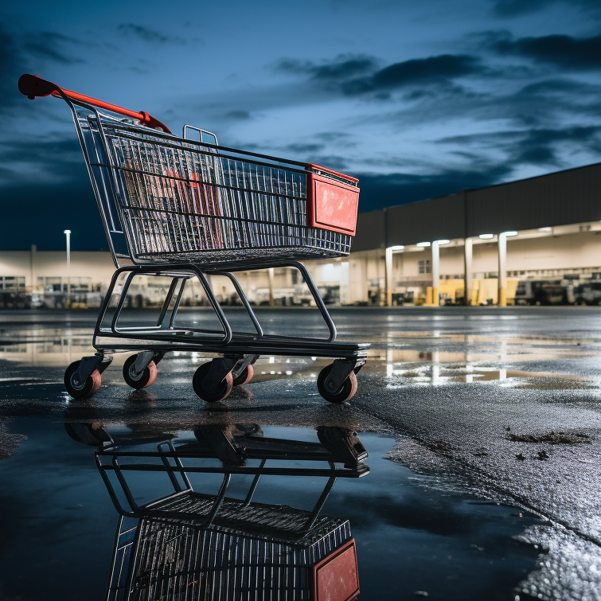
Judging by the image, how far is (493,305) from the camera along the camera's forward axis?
1730 inches

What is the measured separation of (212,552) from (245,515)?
32cm

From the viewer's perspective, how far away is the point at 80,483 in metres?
2.43

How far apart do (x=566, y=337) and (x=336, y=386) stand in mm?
7874

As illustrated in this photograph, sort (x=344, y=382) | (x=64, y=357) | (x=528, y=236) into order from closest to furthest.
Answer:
(x=344, y=382) → (x=64, y=357) → (x=528, y=236)

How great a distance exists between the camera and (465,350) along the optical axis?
8.68 m

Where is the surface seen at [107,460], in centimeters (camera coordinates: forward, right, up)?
(280, -75, -62)

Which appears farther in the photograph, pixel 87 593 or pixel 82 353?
pixel 82 353

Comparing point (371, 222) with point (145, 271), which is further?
point (371, 222)

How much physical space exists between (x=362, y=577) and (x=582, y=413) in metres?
2.72

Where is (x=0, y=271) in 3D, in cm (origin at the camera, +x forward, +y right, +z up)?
(7008, -2902, 284)

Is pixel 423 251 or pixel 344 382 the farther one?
pixel 423 251

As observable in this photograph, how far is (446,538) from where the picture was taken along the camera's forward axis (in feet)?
5.98

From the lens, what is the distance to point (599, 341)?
9.95 metres

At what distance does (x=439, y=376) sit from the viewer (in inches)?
231

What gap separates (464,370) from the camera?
20.7ft

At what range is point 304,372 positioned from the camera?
647 centimetres

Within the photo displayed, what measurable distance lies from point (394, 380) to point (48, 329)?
36.9 feet

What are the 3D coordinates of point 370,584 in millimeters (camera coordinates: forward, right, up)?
(1535, 152, -616)

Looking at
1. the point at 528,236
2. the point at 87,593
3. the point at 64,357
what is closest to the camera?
the point at 87,593

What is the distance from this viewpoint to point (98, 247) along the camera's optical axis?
8005 centimetres

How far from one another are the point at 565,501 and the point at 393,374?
3.91 meters

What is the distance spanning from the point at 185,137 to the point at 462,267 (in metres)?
51.3
